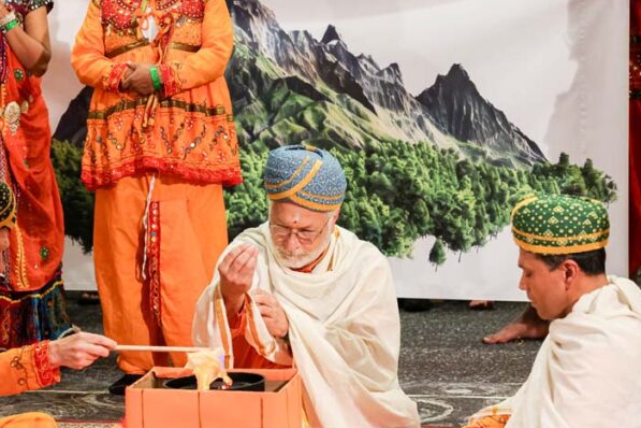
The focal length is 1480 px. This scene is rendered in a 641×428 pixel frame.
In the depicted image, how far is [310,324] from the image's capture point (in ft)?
13.6

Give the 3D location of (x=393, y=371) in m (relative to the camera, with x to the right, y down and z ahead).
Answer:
(0.21, 0.45, 4.27)

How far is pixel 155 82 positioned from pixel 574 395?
2.58m

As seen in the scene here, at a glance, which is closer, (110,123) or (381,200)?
(110,123)

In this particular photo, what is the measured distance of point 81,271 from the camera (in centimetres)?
691

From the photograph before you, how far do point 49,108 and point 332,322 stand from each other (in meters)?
2.97

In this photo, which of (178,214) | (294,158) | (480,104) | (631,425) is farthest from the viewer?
(480,104)

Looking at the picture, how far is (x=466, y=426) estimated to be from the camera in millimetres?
3871

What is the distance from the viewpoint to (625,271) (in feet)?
21.5

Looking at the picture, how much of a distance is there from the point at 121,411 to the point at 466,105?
7.69 ft

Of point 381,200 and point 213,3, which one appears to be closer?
point 213,3

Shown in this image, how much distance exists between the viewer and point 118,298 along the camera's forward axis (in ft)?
18.5

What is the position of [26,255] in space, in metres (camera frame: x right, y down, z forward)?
(-1.19, 0.17, 5.95)

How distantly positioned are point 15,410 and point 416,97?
2483mm

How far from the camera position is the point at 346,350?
4209mm

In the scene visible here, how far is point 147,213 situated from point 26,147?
668 mm

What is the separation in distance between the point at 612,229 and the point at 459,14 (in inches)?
46.0

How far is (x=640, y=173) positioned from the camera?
6705 millimetres

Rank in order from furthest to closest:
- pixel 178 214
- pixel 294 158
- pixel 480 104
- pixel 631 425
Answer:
pixel 480 104 → pixel 178 214 → pixel 294 158 → pixel 631 425

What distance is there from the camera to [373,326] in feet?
13.8

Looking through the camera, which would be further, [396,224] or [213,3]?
[396,224]

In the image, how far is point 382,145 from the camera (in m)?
6.85

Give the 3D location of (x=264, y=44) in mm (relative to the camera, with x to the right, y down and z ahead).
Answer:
(-257, -777, 6813)
